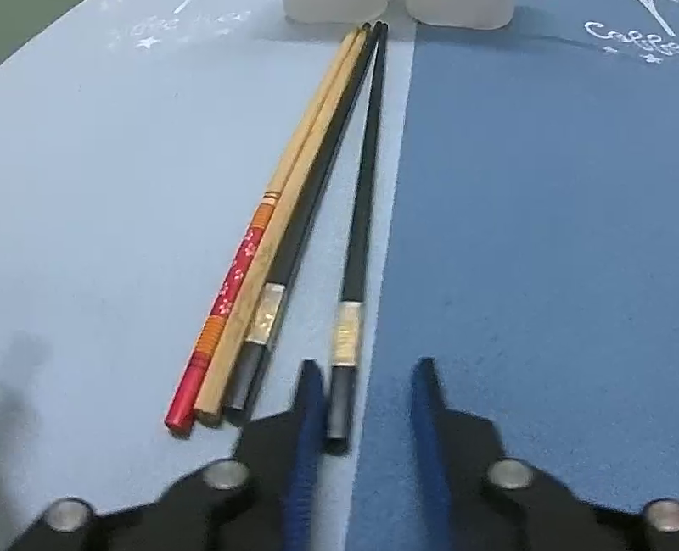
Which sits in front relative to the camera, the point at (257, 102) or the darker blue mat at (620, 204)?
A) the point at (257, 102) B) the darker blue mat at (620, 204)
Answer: B)
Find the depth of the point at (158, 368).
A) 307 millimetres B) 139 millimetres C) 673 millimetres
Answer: B)
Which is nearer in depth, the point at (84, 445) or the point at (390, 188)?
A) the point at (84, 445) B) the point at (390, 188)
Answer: A)
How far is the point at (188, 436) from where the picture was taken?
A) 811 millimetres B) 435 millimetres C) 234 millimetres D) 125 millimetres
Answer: D)
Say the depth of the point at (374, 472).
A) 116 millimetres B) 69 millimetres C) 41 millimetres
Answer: A)
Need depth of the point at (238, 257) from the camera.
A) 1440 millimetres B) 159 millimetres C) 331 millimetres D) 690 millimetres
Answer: B)
